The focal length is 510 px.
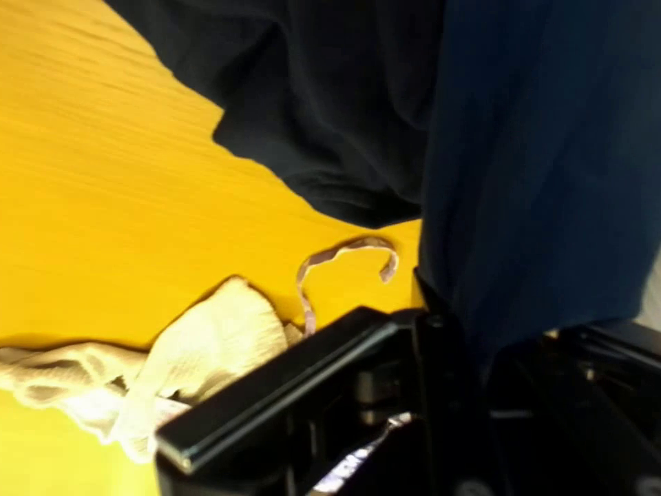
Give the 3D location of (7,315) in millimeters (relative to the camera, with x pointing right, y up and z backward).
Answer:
(-219, -46, -356)

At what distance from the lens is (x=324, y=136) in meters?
0.222

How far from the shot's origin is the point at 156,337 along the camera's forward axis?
0.378 metres

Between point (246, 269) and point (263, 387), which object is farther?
point (246, 269)

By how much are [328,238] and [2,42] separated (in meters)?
0.175

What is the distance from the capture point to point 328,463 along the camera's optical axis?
0.106 metres

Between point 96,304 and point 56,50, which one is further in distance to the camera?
point 96,304

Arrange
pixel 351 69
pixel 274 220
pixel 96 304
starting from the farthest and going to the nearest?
pixel 96 304
pixel 274 220
pixel 351 69

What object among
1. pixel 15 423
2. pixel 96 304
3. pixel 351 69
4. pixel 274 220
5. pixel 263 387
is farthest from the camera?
pixel 15 423

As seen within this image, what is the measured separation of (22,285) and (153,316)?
80 millimetres

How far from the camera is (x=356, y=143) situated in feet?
0.692

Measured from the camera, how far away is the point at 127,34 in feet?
0.664

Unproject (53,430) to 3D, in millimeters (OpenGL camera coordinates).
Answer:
(-277, -183, -520)

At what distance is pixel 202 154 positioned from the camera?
0.248m

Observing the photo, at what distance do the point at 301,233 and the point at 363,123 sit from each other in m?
0.104

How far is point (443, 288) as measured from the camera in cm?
13.5

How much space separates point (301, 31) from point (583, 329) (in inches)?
5.13

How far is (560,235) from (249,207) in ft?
0.602

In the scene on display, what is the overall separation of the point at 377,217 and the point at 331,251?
0.181 ft

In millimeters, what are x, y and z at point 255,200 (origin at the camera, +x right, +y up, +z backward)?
(-40, 26, -273)

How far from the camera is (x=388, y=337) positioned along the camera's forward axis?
4.64 inches

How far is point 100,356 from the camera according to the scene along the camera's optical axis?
379mm

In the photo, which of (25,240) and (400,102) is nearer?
(400,102)
